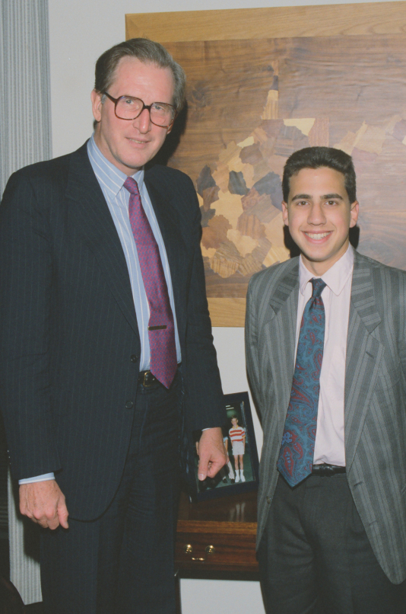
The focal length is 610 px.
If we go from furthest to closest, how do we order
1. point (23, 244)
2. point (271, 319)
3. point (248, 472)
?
point (248, 472) → point (271, 319) → point (23, 244)

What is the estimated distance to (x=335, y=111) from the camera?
2062mm

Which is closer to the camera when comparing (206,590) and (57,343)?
(57,343)

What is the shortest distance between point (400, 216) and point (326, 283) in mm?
545

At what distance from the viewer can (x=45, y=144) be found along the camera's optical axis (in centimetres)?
221

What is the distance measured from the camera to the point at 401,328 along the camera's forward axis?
1.61m

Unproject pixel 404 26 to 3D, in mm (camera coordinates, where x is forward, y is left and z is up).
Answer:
(2014, -656, 909)

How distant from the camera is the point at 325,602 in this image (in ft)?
5.47

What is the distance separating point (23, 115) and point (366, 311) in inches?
54.9

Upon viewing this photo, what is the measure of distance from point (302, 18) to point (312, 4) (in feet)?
0.22

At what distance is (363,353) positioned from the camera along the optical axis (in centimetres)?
161

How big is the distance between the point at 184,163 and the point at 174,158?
0.04 metres

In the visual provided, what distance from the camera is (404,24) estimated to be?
6.60 ft

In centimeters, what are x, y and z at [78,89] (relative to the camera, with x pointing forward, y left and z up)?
(221, 45, 78)

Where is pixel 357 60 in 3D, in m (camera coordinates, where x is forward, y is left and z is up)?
(2.04, -0.51, 0.81)

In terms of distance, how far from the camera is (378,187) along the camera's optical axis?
2.06 metres

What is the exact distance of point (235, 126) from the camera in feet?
6.95

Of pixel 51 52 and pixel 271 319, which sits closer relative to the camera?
pixel 271 319

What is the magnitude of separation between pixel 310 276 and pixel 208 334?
0.37 m

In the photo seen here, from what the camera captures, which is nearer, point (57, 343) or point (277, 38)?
point (57, 343)

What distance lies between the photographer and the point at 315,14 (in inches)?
80.9

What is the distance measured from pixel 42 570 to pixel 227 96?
161 centimetres

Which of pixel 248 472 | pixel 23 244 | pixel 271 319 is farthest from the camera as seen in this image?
pixel 248 472
